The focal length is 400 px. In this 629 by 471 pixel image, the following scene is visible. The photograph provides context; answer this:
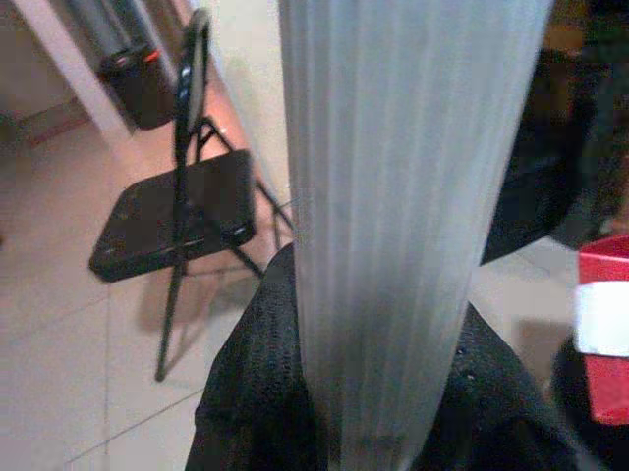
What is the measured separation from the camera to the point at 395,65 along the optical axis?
0.045 m

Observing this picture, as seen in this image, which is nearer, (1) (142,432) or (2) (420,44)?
(2) (420,44)

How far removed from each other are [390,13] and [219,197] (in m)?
0.883

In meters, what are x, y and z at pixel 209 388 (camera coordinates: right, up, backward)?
(-0.016, -0.023, -0.060)

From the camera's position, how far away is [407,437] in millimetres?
61

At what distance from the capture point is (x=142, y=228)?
88.6 centimetres

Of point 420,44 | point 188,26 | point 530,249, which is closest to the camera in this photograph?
point 420,44

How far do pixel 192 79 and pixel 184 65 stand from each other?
28mm

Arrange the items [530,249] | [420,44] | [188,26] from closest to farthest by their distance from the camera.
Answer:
[420,44] → [188,26] → [530,249]

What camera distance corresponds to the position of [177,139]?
2.255ft

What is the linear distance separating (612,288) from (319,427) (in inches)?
23.32

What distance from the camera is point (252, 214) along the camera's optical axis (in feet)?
2.729

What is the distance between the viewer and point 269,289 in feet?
0.225

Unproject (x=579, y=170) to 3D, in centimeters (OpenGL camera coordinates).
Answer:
(58.8, 14.9, -85.8)

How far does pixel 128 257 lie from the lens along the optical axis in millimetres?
822

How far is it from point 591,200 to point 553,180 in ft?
0.290

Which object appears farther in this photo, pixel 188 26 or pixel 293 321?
pixel 188 26

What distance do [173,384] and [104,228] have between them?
0.418 m

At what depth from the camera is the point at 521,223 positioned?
0.948 metres

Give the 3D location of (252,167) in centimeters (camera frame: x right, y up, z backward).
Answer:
(-15.8, 17.6, -99.5)

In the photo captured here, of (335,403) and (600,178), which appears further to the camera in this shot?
(600,178)

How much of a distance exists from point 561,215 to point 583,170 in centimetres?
13.1

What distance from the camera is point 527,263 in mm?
971
